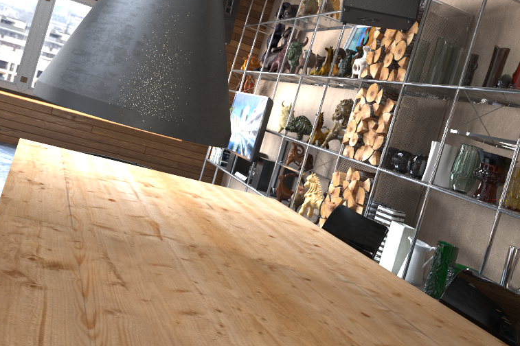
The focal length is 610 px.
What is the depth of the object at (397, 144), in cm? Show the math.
Opposite edges: (375, 149), (423, 152)
True size ≈ 31.4 cm
Size in pixels = √((423 − 375)² + (152 − 149)²) = 48 px
Depth = focal length × true size / size in pixels = 610 × 31.4 / 48 = 399.0 cm
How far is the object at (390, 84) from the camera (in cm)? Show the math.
Opposite edges: (377, 85), (406, 71)
True size ≈ 22.7 cm
Size in pixels = √((406 − 377)² + (85 − 71)²) = 32 px
Depth = focal length × true size / size in pixels = 610 × 22.7 / 32 = 432.7 cm
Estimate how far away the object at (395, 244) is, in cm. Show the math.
Opposite edges: (404, 224), (389, 271)
True size ≈ 29.7 cm
Size in pixels = √((404 − 389)² + (271 − 224)²) = 49 px
Depth = focal length × true size / size in pixels = 610 × 29.7 / 49 = 369.7 cm
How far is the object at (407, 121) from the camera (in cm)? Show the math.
Opposite edges: (387, 131), (427, 117)
True size ≈ 28.2 cm
Size in pixels = √((427 − 387)² + (131 − 117)²) = 42 px
Depth = focal length × true size / size in pixels = 610 × 28.2 / 42 = 409.6 cm
